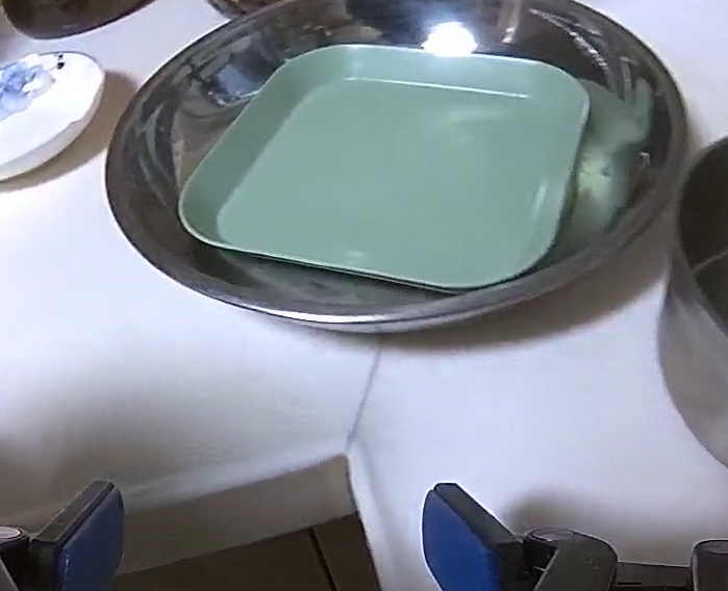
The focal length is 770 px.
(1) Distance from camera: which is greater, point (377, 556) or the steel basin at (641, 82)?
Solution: the steel basin at (641, 82)
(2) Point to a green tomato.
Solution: No green tomato in view, so I can't say.
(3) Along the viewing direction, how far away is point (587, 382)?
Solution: 0.232 m
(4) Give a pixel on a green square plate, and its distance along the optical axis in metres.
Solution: (385, 165), 0.303 m
